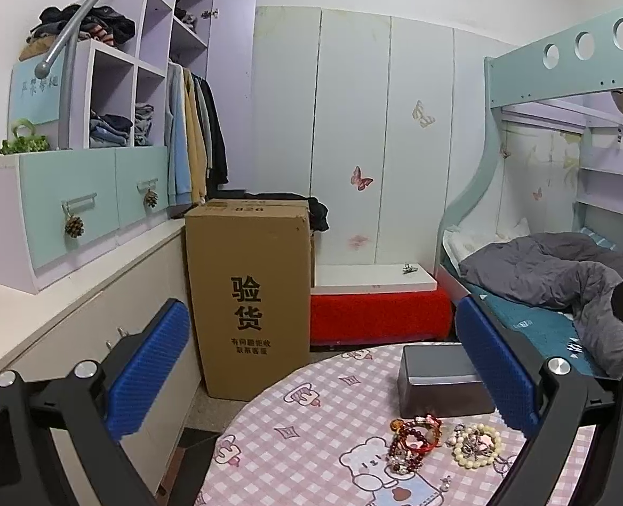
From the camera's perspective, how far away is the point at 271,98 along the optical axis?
1.60 m

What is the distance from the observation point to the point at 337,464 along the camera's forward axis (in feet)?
1.09

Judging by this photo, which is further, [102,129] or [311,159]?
[311,159]

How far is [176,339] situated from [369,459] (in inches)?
13.54

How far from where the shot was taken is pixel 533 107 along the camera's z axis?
1552 mm

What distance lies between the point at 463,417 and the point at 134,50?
1.23m

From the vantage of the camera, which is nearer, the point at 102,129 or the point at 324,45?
the point at 102,129

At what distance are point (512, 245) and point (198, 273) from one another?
1.56m

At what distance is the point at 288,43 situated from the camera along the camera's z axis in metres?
1.50

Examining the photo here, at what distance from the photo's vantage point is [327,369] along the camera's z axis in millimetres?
517

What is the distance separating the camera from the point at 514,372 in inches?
2.76

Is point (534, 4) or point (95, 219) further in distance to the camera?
point (534, 4)

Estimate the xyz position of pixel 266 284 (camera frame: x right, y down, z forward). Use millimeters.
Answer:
(-157, 115, 1160)

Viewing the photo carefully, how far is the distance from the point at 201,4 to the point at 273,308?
1595 millimetres

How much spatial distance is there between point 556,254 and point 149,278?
1828mm

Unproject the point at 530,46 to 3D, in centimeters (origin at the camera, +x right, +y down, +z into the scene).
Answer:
(104.7, -93.9, 106.7)

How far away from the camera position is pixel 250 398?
1316 millimetres

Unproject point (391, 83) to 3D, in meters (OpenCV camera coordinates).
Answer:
(0.436, -0.910, 1.579)

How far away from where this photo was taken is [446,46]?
4.925 ft

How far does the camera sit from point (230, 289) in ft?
3.81

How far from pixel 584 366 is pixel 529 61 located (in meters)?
1.35
